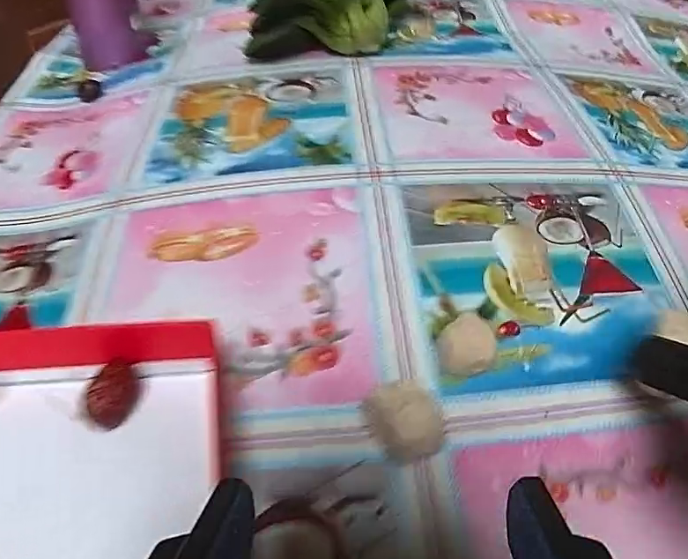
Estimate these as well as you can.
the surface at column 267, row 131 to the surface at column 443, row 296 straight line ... 164 mm.
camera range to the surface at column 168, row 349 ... 197 mm.
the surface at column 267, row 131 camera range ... 326 mm.
